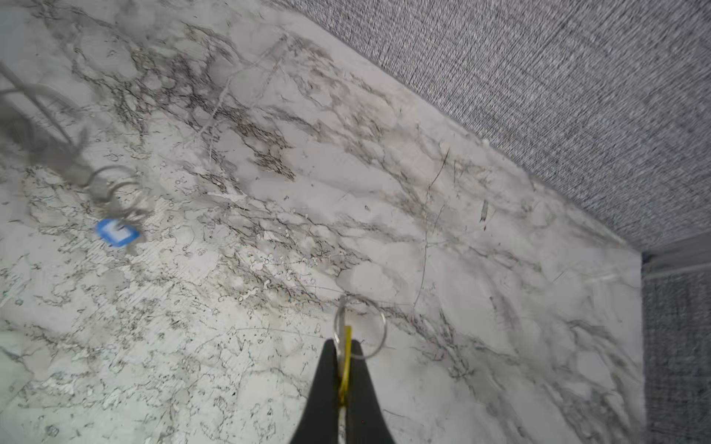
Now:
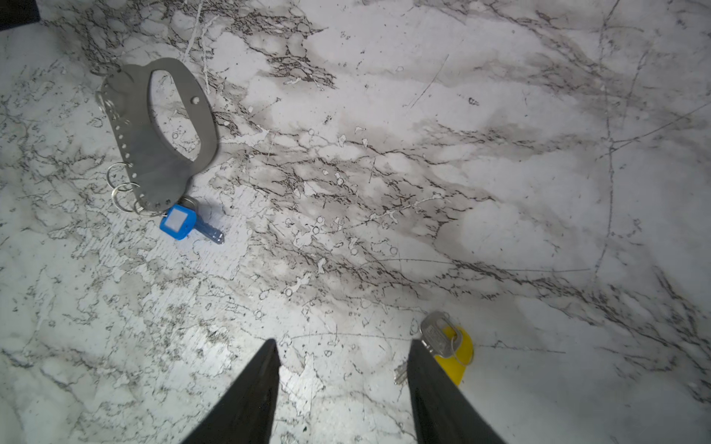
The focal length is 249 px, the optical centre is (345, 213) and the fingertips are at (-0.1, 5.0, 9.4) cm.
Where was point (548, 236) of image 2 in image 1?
[394, 285]
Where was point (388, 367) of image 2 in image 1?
[298, 352]
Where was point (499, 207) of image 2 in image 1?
[372, 265]
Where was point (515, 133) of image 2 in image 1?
[385, 229]
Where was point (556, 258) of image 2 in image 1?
[396, 297]
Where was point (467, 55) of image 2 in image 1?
[367, 183]
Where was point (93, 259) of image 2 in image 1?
[80, 255]
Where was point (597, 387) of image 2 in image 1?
[408, 368]
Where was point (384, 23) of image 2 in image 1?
[327, 155]
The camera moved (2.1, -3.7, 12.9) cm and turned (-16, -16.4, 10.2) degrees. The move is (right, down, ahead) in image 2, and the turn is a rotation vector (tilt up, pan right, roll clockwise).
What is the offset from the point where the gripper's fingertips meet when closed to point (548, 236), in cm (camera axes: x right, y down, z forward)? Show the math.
Match in image 1: (394, 285)
Lens distortion: small
With the camera's turn undone = (394, 285) rotated by (16, 16.4, -10.2) degrees = (478, 200)
Disparity in x = 478 - 548 = -70 px
Pixels from centre = 478 - 345 = 133 px
Depth = (focal length · move right - pixels from centre · move ahead) / disparity = (249 · 2.1 - 133 · 12.9) / (-70) = (522.9 - 1715.7) / (-70) = -1192.8 / (-70) = 17.0 cm
Right of the camera ≈ 14.0 cm
Down from the camera ≈ 1.5 cm
From the fingertips = (right, down, depth) - fingertips = (14.0, 1.5, 17.0) - (-0.1, 5.0, 9.4) = (14.1, -3.5, 7.6) cm
Between the fingers? no
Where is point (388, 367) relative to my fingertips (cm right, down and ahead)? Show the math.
Match in image 1: (298, 352)
Lens distortion: small
With the camera's turn undone = (298, 352) rotated by (16, 16.4, -10.2) degrees = (388, 271)
Disparity in y = 271 - 367 = -96 px
Pixels from centre = 271 - 213 = 58 px
Depth = (focal length · move down - pixels from centre · move ahead) / disparity = (249 · (-3.7) - 58 · 12.9) / (-96) = (-921.3 - 748.2) / (-96) = -1669.5 / (-96) = 17.4 cm
Right of the camera ≈ 3.0 cm
Down from the camera ≈ 10.1 cm
From the fingertips = (right, down, depth) - fingertips = (3.0, 10.1, 17.4) - (-0.1, 5.0, 9.4) = (3.1, 5.1, 8.0) cm
Between the fingers? no
